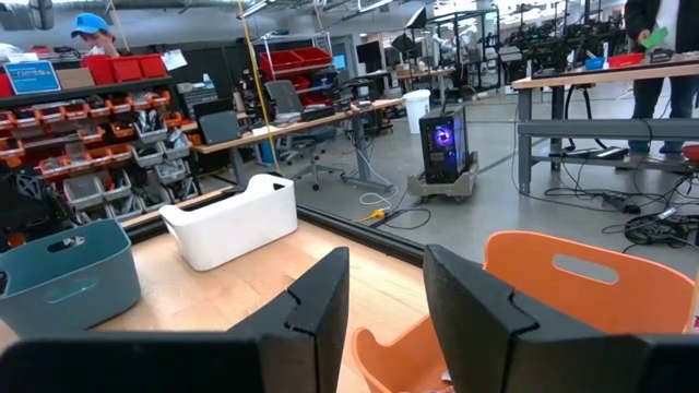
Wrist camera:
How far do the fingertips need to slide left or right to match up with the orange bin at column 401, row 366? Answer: Estimate: 26 mm to the right.
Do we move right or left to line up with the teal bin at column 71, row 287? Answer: Left, that's it.
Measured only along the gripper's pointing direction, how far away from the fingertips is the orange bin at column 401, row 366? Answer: 107 mm in the pointing direction.
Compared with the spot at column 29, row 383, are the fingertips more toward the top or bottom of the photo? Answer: The fingertips are closer to the top edge than the spot at column 29, row 383.
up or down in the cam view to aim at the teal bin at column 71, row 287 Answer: The answer is down.
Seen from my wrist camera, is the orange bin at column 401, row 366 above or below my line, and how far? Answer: The orange bin at column 401, row 366 is 154 mm down.
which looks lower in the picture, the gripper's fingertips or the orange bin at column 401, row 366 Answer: The orange bin at column 401, row 366 is lower in the picture.
